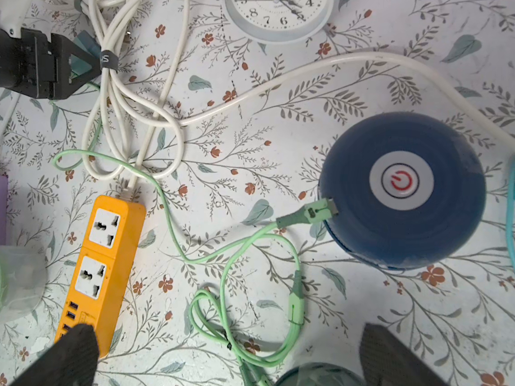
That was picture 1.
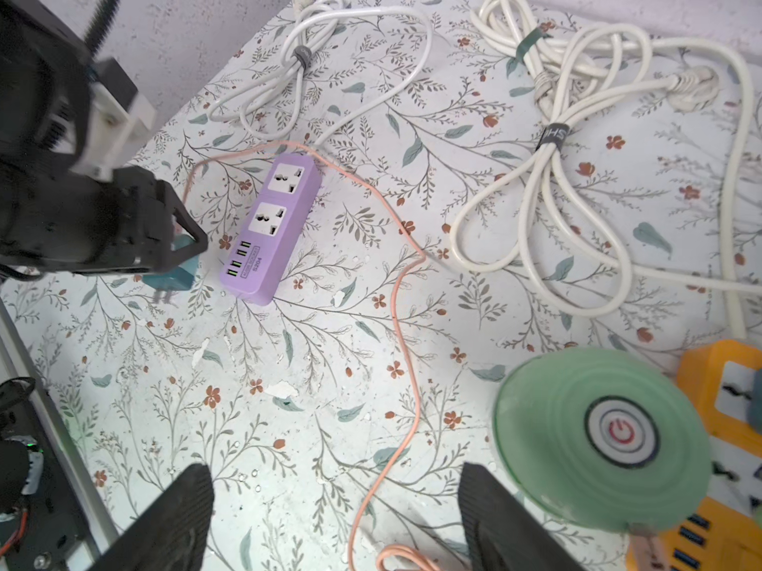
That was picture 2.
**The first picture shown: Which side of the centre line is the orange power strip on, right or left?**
Left.

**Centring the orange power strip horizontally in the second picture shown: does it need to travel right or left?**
Left.

